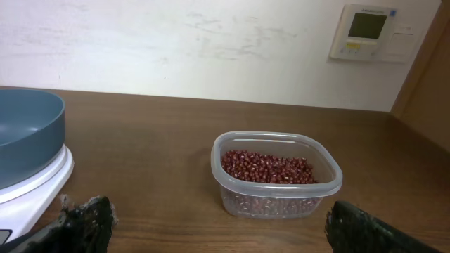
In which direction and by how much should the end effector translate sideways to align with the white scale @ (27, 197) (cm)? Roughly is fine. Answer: left by 23
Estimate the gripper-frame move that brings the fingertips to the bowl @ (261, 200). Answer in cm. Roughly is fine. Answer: right by 4, down by 12, forward by 14
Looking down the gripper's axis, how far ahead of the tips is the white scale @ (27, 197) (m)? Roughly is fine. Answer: 0.13
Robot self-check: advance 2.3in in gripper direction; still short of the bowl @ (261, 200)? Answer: yes
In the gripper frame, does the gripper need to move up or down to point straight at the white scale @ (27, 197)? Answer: down
